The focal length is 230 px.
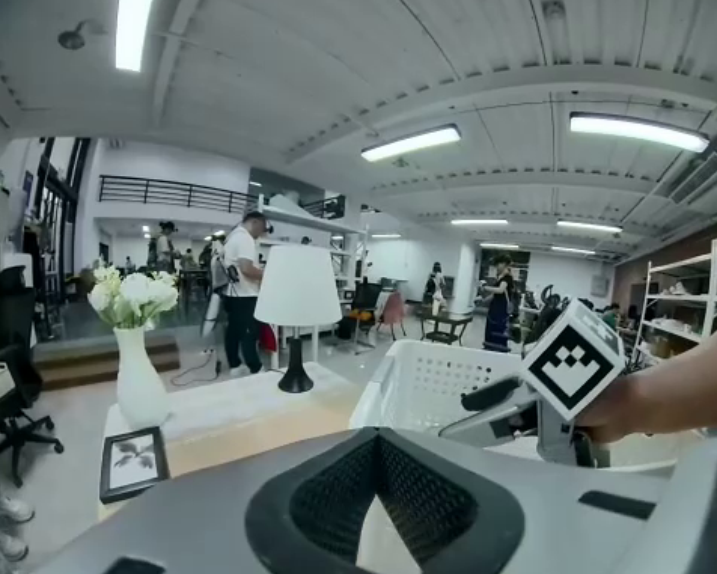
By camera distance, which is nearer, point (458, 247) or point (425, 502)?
point (425, 502)

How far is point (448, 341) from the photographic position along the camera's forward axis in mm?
2779

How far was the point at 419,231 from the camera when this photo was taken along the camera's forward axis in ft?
16.25

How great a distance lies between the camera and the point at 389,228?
511.5 cm

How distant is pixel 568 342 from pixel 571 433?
3.70 inches

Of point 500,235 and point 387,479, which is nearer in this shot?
point 387,479

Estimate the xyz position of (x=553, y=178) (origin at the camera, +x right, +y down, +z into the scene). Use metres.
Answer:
(2.670, -1.614, 2.464)

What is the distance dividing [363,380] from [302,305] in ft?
6.42

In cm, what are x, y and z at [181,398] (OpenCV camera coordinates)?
(-42.6, 25.0, 42.8)

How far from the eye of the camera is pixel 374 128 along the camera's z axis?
229.0 centimetres

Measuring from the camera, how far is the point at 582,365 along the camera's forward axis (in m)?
0.12

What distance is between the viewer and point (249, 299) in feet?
6.25

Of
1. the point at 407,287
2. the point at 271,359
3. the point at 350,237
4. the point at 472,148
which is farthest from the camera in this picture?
the point at 407,287

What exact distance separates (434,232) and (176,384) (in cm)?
503.7

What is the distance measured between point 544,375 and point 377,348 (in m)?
3.18

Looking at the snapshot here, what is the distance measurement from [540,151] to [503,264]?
1546mm

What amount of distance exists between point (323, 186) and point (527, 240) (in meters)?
4.46

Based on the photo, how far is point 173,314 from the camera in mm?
3241

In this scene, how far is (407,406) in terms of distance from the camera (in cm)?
34.2

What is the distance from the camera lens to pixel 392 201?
15.060 ft

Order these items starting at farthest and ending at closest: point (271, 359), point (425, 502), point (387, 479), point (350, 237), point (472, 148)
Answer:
1. point (350, 237)
2. point (472, 148)
3. point (271, 359)
4. point (387, 479)
5. point (425, 502)

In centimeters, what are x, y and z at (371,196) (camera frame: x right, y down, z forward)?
(24.0, -179.6, 442.5)

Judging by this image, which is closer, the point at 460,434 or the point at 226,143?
the point at 460,434
